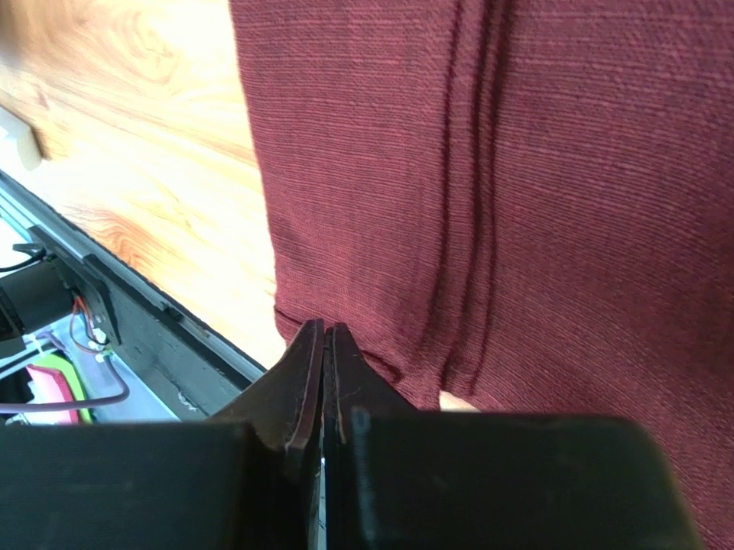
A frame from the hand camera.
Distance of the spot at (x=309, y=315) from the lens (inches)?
8 in.
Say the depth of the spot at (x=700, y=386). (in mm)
112 mm.
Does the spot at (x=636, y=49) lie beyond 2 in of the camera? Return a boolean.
True
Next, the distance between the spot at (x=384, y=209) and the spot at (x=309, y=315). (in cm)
7 cm.
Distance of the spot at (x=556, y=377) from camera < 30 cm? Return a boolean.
True
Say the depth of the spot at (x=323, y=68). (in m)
0.14 m.
